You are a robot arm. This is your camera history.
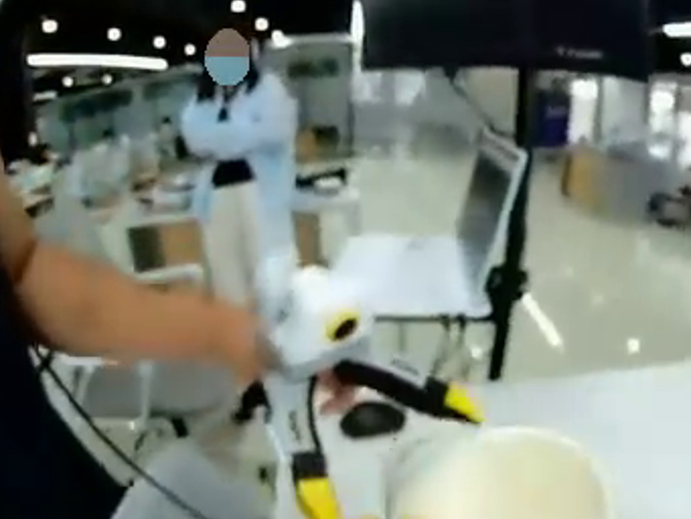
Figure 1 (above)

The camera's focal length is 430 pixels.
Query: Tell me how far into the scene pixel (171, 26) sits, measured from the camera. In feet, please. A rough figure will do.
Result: It's about 16 ft away.
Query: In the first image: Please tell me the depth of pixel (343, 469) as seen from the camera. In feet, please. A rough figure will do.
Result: 2 ft, roughly.
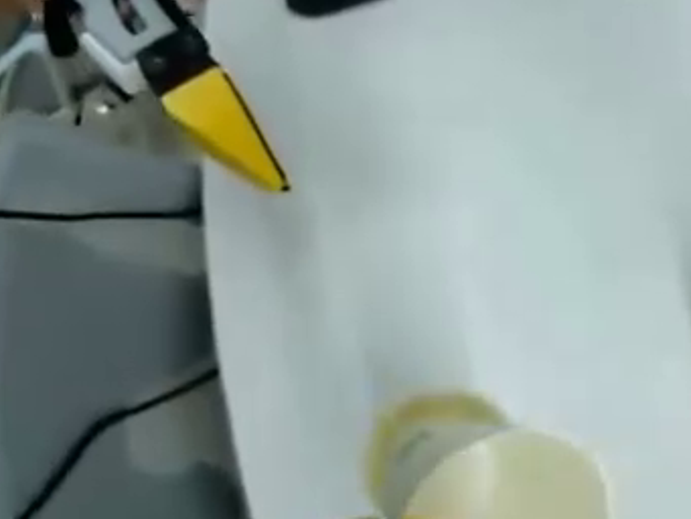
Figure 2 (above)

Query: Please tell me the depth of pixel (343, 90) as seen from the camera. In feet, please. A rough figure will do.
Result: Its depth is about 1 ft.
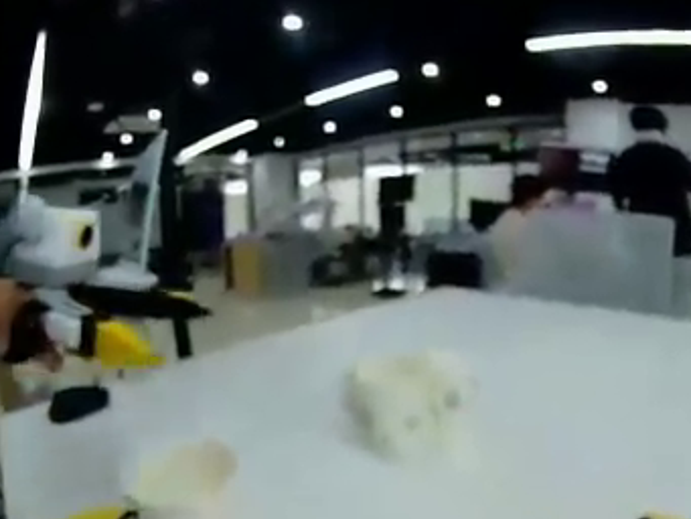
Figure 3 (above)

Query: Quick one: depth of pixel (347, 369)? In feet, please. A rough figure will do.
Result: 2 ft or so.
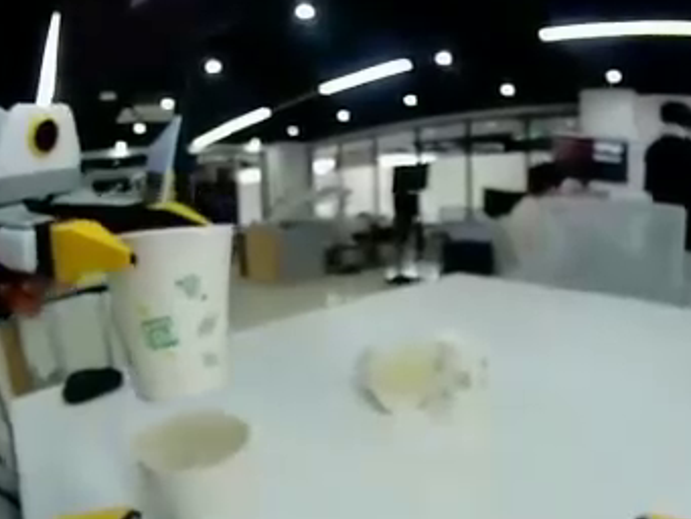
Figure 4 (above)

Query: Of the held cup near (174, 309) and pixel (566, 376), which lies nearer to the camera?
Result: It looks like the held cup near (174, 309) is nearer.
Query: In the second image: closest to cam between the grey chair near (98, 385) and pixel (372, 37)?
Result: It's the grey chair near (98, 385).
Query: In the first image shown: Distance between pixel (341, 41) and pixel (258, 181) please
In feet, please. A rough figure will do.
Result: The distance is about 16 ft.
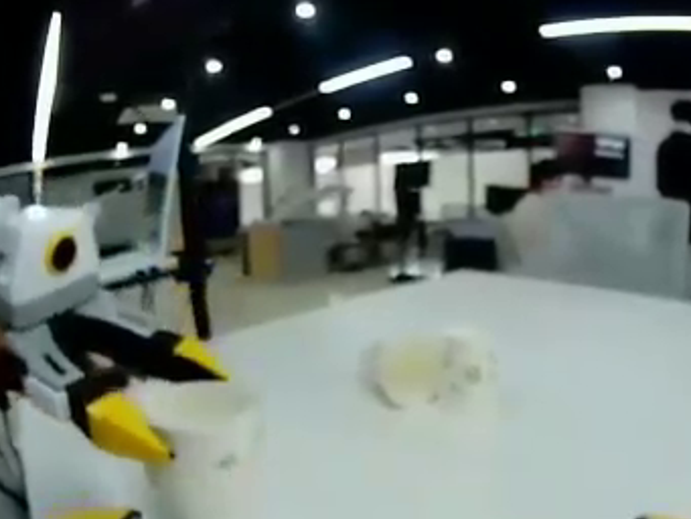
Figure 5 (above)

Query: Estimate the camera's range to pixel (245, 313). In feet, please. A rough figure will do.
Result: It's 14 ft away.
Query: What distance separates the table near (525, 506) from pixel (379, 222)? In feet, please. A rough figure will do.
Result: Approximately 19 ft.
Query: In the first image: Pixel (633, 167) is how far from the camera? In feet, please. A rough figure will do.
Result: Estimated at 14 ft.
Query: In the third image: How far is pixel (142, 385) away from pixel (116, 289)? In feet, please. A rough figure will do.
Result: Close to 1 ft.
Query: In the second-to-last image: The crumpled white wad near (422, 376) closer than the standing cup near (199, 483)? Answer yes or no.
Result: No
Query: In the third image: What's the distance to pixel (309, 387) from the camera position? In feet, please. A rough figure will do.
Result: I'd say 2 ft.
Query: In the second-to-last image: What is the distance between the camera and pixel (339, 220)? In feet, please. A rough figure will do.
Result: About 19 ft.
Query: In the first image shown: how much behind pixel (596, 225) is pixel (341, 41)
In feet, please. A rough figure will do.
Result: That's about 4 ft.
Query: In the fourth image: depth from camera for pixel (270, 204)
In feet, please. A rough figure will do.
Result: I'd estimate 19 ft.
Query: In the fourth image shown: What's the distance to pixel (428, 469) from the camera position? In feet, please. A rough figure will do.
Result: It's 1 ft away.
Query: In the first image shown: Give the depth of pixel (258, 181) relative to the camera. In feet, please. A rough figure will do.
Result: Around 6 ft.
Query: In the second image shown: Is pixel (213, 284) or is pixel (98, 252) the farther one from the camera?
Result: Pixel (213, 284) is more distant.
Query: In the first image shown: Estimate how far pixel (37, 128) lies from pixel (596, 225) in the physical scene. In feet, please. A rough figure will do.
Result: My estimate is 25 ft.
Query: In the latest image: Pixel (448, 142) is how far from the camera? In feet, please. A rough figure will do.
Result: I'd estimate 19 ft.
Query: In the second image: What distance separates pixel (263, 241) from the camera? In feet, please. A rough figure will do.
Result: The depth is 1 ft.
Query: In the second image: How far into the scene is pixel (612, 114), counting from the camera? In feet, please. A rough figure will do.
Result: Its depth is about 1 ft.
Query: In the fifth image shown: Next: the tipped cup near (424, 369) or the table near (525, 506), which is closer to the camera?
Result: The table is nearer.
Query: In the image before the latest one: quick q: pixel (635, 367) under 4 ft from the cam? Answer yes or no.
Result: Yes
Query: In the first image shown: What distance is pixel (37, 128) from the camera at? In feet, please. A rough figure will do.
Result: About 16 ft.
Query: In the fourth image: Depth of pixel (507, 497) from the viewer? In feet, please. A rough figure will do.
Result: 1 ft from the camera.
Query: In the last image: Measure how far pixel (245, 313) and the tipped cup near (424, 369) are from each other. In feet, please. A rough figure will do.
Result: 13 ft
